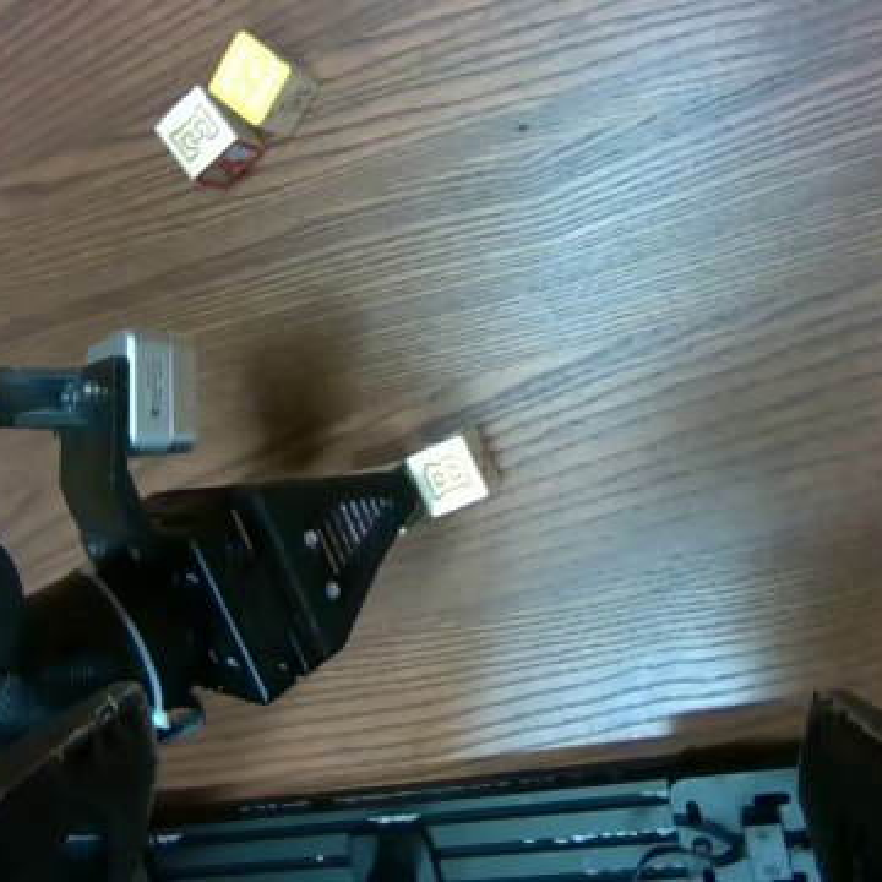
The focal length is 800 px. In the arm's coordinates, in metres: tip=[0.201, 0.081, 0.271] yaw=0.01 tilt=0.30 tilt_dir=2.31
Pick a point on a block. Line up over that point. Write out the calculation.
Block: at (216, 145)
Going straight down, the gripper lands at: (603, 392)
Error right in the image ≈ -0.173 m
Error up in the image ≈ 0.110 m
Image right, in the arm's axes = (cos(yaw), sin(yaw)) = (cos(0.01), sin(0.01)) = (1.000, 0.010)
Image up, in the arm's axes = (-sin(yaw), cos(yaw)) = (-0.010, 1.000)
Move = error right × image right + error up × image up = -0.173 × (1.000, 0.010) + 0.110 × (-0.010, 1.000) = (-0.174, 0.108) m
Target = tip + move = (0.201, 0.081) + (-0.174, 0.108) = (0.027, 0.189) m
Length of the move = √((-0.174)² + 0.108²) = 0.205 m
Lined up to begin with (within 0.02 m)? 0.205 ≥ 0.02, so no
